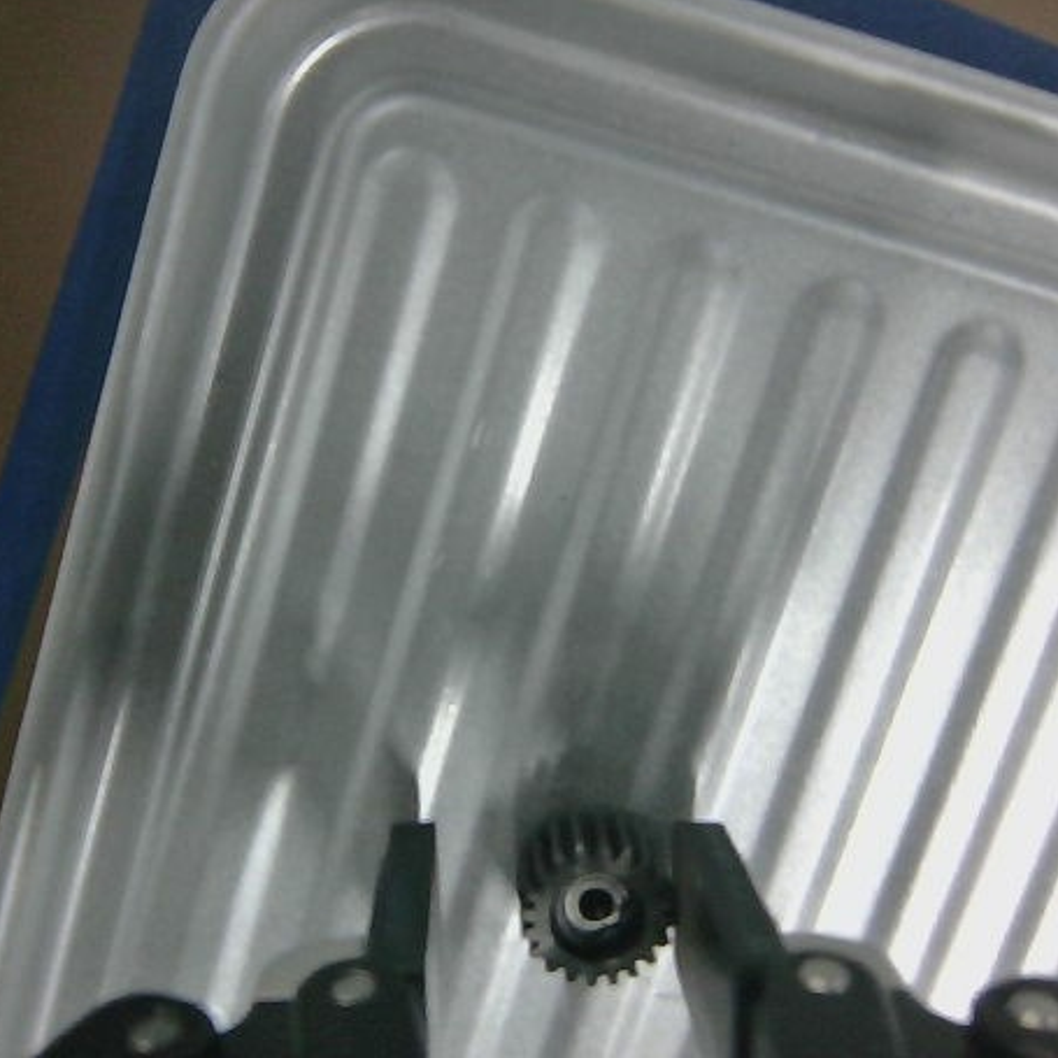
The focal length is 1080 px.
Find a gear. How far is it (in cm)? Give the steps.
Pixel: (594, 884)
Edges: (522, 903), (671, 889)
Span in pixels = sqrt((671 - 522)^2 + (903 - 889)^2) = 150 px
True span ≈ 2.0 cm
Distance from the camera = focal length * true span / span in pixels = 1080 * 2.0 / 150 = 14.4 cm
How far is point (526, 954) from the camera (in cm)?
16.1
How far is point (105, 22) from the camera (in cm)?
14.4
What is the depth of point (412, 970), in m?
0.12
